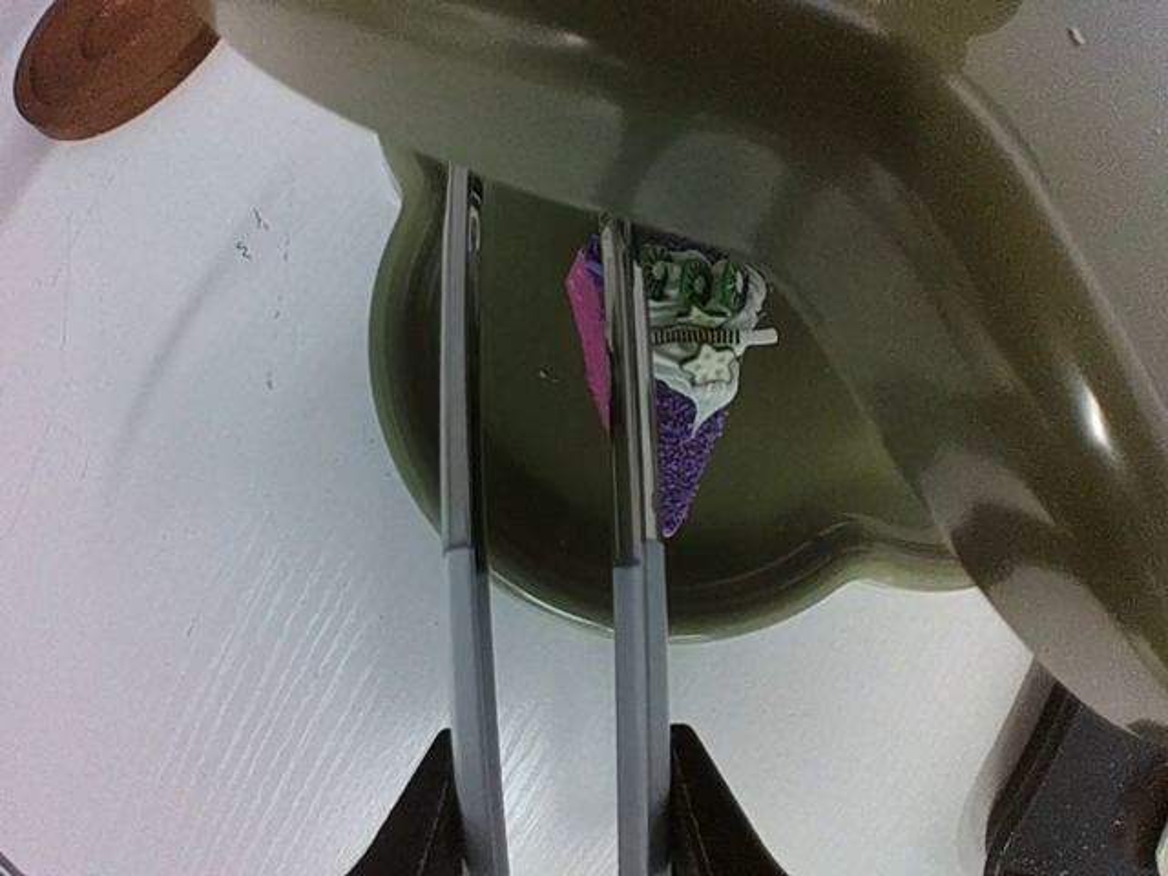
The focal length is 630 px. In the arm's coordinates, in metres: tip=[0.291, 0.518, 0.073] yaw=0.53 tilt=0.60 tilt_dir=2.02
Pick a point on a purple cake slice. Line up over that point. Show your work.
Purple cake slice: at (707, 296)
Going straight down, the gripper lands at: (553, 665)
Offset right in the picture: about 0.034 m
Offset up in the picture: about 0.088 m
Picture right, in the arm's axes = (cos(yaw), sin(yaw)) = (cos(0.53), sin(0.53)) = (0.863, 0.506)
Picture up, in the arm's axes = (-sin(yaw), cos(yaw)) = (-0.506, 0.863)
Move = offset right * picture right + offset up * picture up = 0.034 * (0.863, 0.506) + 0.088 * (-0.506, 0.863) = (-0.015, 0.093) m
Target = tip + move = (0.291, 0.518) + (-0.015, 0.093) = (0.276, 0.611) m
Length of the move = sqrt((-0.015)^2 + 0.093^2) = 0.094 m
Already lined up (within 0.02 m)? 0.094 >= 0.02, so no
